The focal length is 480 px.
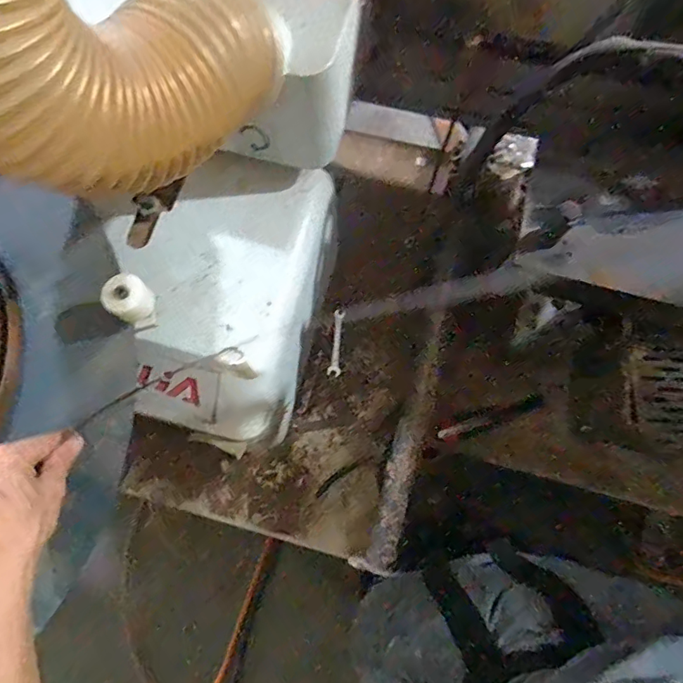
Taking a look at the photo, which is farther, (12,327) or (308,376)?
(308,376)

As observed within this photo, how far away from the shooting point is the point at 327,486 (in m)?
0.775

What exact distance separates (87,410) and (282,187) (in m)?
0.346

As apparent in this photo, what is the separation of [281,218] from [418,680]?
1.630 feet

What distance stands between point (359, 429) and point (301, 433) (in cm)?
9.5

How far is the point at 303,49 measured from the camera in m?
0.449

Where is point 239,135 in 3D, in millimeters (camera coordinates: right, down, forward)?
(-115, -230, 538)

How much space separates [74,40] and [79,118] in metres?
0.040

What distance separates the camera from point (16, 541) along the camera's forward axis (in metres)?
0.347

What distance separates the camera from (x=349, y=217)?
0.880 metres

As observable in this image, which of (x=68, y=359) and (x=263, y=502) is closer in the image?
(x=68, y=359)

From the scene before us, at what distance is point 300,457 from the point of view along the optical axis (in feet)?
2.546

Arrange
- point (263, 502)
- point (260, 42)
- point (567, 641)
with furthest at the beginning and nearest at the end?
point (263, 502) > point (567, 641) > point (260, 42)

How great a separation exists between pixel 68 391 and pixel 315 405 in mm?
378

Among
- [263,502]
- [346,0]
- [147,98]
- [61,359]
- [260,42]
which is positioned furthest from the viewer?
[263,502]

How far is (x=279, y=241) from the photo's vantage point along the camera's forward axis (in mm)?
578

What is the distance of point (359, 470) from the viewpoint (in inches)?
30.80

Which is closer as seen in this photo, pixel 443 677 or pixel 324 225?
pixel 443 677

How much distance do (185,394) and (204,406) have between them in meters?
0.026

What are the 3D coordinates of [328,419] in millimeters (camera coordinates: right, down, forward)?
(-22, 128, 790)

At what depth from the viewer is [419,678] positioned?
427 mm

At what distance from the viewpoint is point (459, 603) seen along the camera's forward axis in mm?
488

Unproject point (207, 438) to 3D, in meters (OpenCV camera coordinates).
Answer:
(-0.162, 0.118, 0.578)
